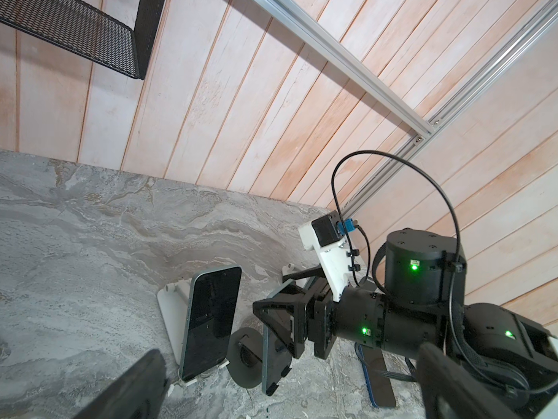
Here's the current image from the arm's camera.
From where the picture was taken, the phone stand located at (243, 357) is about 16 inches away.
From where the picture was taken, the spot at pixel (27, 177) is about 16 inches away.
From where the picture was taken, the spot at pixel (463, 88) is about 27 inches away.
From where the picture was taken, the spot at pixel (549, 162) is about 22 inches away.
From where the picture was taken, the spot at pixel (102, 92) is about 16 inches away.
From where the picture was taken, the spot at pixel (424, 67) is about 24 inches away.
